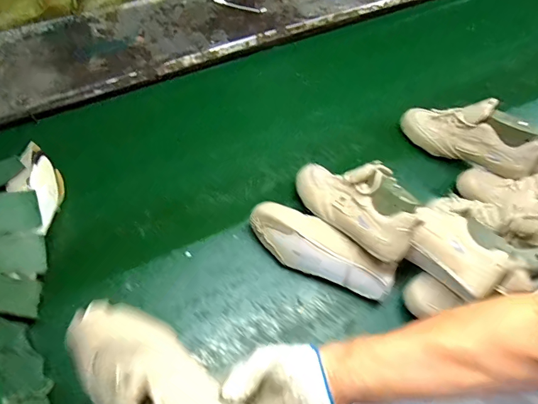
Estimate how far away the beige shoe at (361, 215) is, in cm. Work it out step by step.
Edge pixels: (298, 170), (409, 247)
Physical size parallel to the image plane ≈ 24.6 cm
Size in pixels = √((409 − 298)² + (247 − 170)²) = 135 px
Focal length ≈ 410 px
Distance = focal length × physical size / size in pixels = 410 × 24.6 / 135 = 74.7 cm
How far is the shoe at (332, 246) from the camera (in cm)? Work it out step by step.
Edge pixels: (249, 220), (395, 278)
Physical size parallel to the image plane ≈ 28.6 cm
Size in pixels = √((395 − 249)² + (278 − 220)²) = 157 px
Distance = focal length × physical size / size in pixels = 410 × 28.6 / 157 = 74.7 cm
